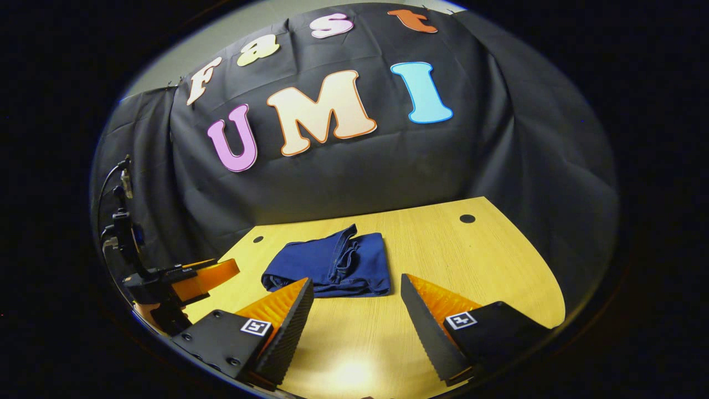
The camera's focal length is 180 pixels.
[INFO] depth order the spot at (462,230) vs the spot at (359,314) - farther: spot at (462,230)
[INFO] depth order the spot at (430,326) vs the spot at (347,85) - farther: spot at (347,85)
[INFO] depth order the spot at (356,106) vs the spot at (473,281) - farther: spot at (356,106)
